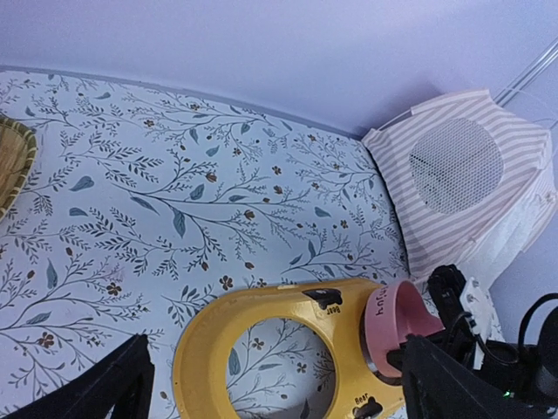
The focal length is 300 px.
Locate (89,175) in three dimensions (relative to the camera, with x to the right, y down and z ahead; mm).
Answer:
(-229, -37, 315)

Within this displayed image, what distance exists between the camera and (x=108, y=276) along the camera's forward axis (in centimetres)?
26.9

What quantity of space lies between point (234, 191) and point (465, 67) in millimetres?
612

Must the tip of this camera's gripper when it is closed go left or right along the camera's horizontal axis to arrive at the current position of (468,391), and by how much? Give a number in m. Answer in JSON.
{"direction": "right", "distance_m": 0.048}

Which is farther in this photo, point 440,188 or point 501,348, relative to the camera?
point 440,188

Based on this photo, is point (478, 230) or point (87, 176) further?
point (478, 230)

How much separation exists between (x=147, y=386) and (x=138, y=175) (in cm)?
31.1

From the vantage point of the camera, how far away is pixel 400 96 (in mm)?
614

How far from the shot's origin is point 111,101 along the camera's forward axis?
0.387 meters

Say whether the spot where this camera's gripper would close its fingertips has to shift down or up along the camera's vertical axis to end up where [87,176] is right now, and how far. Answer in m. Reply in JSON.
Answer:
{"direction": "up", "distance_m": 0.087}

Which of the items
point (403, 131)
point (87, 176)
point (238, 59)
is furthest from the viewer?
point (403, 131)

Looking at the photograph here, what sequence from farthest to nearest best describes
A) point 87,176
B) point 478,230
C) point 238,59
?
point 238,59 > point 478,230 > point 87,176

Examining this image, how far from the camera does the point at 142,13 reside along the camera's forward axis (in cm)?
35.3

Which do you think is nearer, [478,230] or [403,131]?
[478,230]

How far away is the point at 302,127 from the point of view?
0.583m

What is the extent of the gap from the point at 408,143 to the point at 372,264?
27.4cm

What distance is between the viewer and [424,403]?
0.244 ft

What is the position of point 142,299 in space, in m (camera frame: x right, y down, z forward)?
(-0.138, 0.097, 0.276)

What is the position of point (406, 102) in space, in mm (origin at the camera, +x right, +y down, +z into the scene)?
(311, -244, 633)

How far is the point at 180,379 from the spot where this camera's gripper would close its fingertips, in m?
0.215

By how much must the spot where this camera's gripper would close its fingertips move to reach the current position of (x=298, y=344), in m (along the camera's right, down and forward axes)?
(0.027, 0.116, 0.238)

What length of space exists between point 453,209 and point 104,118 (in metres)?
0.587

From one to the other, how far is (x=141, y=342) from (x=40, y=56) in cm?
52.0

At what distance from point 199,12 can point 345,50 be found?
0.270 meters

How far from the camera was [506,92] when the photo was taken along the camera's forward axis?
2.095 ft

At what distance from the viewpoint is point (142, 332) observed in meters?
0.258

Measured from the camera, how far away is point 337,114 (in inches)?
24.89
